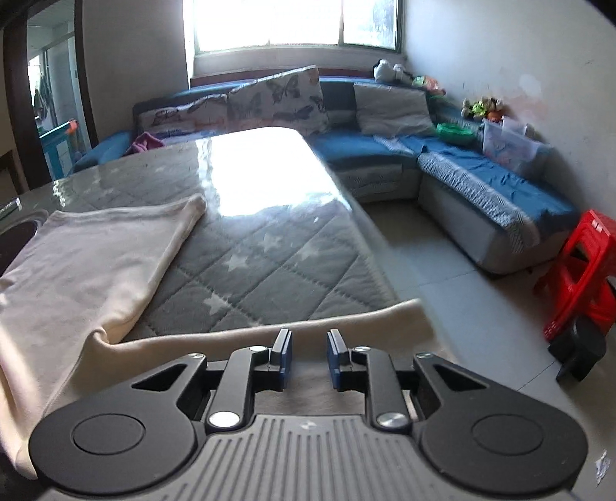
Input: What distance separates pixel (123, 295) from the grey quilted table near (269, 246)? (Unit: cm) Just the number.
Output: 13
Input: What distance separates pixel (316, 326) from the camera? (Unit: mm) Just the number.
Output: 168
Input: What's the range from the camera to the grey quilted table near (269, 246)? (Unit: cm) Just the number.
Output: 26
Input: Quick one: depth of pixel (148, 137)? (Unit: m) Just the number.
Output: 1.32
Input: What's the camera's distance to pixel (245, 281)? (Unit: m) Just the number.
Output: 0.22
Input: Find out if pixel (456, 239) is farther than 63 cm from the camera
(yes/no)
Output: Yes.
